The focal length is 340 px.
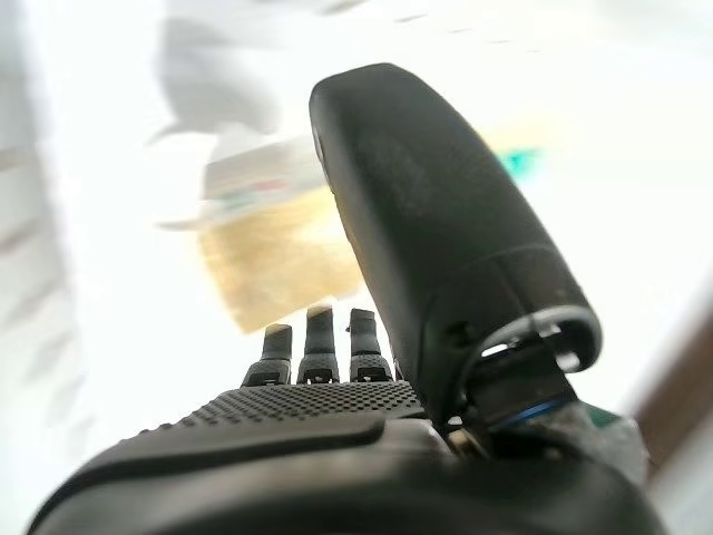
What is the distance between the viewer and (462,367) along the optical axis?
5.2 cm

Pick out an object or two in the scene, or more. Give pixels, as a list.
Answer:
- bottle (279, 251)

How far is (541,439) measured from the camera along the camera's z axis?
1.89 inches

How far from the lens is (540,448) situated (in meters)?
0.048
